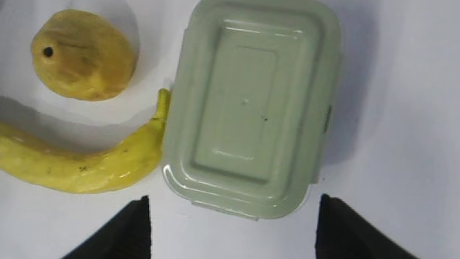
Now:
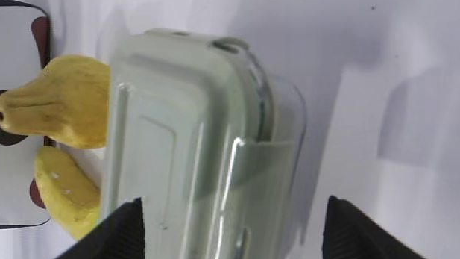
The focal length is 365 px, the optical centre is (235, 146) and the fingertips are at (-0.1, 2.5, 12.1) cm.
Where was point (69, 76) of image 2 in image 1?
[93, 27]
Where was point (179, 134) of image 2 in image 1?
[282, 53]
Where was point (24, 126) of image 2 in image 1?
[67, 65]
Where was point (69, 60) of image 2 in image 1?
[83, 14]
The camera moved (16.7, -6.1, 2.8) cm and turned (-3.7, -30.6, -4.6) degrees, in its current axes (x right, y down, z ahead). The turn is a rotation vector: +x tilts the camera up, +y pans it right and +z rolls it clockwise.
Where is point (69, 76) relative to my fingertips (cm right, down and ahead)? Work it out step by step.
In image 1: (93, 27)
Lens distortion: small
With the camera's turn undone = (93, 27) rotated by (3.7, 30.6, 4.6) degrees = (305, 4)
Shift in x = 305 - 69 = 236 px
Pixels from centre = 305 - 235 = 70 px
Depth = (focal length × move right - pixels from centre × move ahead) / shift = (365 × 16.7 - 70 × 2.8) / 236 = (6095.5 - 196) / 236 = 5899.5 / 236 = 25.0 cm
Right of the camera = (x - centre x) × depth / focal length = (69 - 235) × 25.0 / 365 = -11.4 cm
Down from the camera = (y - centre y) × depth / focal length = (76 - 146) × 25.0 / 365 = -4.8 cm
From the fingertips = (right, down, depth) - fingertips = (-11.4, -4.8, 25.0) - (-0.1, 2.5, 12.1) = (-11.3, -7.3, 12.9) cm
Would closing now pinch that exact spot? no
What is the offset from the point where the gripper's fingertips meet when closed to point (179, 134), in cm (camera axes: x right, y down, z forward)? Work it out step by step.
In image 1: (282, 53)
Lens distortion: small
With the camera's turn undone = (282, 53) rotated by (3.7, 30.6, 4.6) degrees = (536, 13)
Shift in x = 536 - 179 = 357 px
Pixels from centre = 536 - 235 = 301 px
Depth = (focal length × move right - pixels from centre × move ahead) / shift = (365 × 16.7 - 301 × 2.8) / 357 = (6095.5 - 842.8) / 357 = 5252.7 / 357 = 14.7 cm
Right of the camera = (x - centre x) × depth / focal length = (179 - 235) × 14.7 / 365 = -2.3 cm
Down from the camera = (y - centre y) × depth / focal length = (134 - 146) × 14.7 / 365 = -0.5 cm
From the fingertips = (right, down, depth) - fingertips = (-2.3, -0.5, 14.7) - (-0.1, 2.5, 12.1) = (-2.2, -3.0, 2.6) cm
Would closing now pinch that exact spot? no
